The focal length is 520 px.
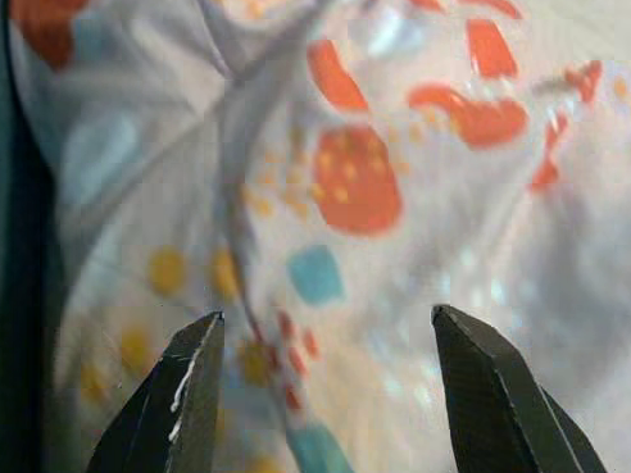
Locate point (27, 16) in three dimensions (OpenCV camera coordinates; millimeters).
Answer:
(-138, -106, 241)

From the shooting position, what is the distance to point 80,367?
16.8cm

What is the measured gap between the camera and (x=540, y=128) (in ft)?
0.799

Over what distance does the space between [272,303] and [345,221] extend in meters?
0.041

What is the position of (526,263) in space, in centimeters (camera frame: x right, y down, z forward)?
(8.5, 1.1, 21.2)

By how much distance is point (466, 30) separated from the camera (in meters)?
0.253

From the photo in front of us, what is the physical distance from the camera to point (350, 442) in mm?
161

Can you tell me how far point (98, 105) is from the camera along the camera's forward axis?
207 mm

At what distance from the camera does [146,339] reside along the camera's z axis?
0.167 m

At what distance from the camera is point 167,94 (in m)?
0.206

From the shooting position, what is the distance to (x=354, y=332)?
17.5cm

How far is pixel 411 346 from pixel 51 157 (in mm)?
162

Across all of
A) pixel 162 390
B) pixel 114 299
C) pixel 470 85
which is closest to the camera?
pixel 162 390

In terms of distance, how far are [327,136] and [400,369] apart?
0.090 meters

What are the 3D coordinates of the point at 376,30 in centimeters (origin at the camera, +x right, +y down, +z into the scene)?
(2.7, -9.1, 23.1)

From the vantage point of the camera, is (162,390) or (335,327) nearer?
(162,390)

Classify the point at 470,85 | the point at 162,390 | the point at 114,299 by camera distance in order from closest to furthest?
the point at 162,390
the point at 114,299
the point at 470,85

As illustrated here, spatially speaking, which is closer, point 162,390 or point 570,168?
point 162,390

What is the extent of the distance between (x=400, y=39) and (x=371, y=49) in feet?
0.058

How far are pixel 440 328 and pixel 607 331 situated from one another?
5.40 inches

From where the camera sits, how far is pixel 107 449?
0.233 ft

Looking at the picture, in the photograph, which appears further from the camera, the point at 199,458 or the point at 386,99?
the point at 386,99
